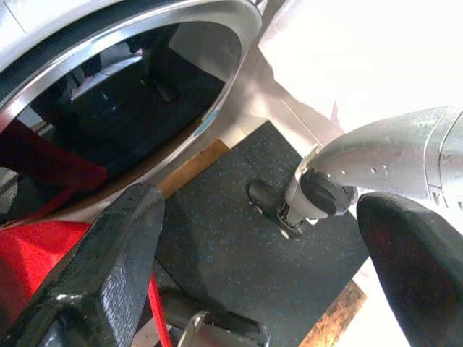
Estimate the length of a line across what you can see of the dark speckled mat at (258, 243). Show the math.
Real size: about 47.2 cm
Edge pixels: (199, 175), (321, 315)
Size in pixels = sqrt((321 - 199)^2 + (315 - 175)^2) = 186 px
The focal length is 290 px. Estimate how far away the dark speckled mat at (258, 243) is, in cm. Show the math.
Distance from the camera = focal length * real size / size in pixels = 290 * 47.2 / 186 = 73.6 cm
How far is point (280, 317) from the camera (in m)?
0.707
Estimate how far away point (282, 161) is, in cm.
83.2
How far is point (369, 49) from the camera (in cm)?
38.6
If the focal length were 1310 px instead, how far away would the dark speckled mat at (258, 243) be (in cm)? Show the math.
Distance from the camera = focal length * real size / size in pixels = 1310 * 47.2 / 186 = 332.4 cm
